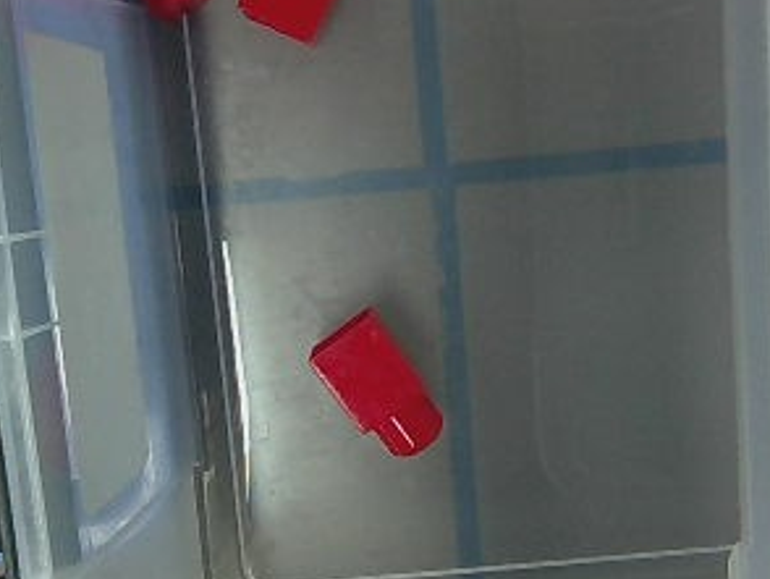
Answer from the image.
- the red block at (360,360) maximum length: 0.059 m
- width of the red block at (360,360) in scene: 0.032 m
